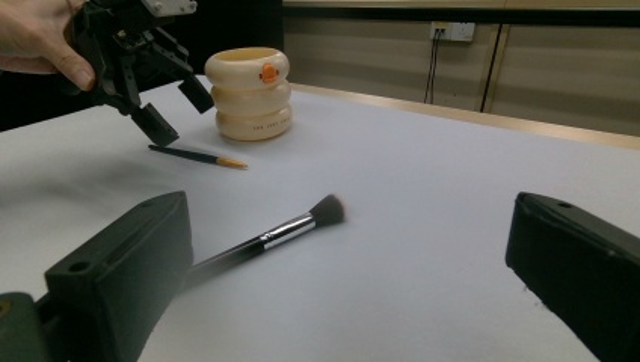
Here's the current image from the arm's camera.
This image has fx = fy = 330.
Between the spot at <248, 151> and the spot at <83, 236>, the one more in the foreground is the spot at <83, 236>.
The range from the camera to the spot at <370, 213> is 284 mm.
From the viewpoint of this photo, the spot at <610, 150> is 358 mm away.
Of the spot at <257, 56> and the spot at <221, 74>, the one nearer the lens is the spot at <221, 74>.
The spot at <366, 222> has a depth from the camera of 274 mm.
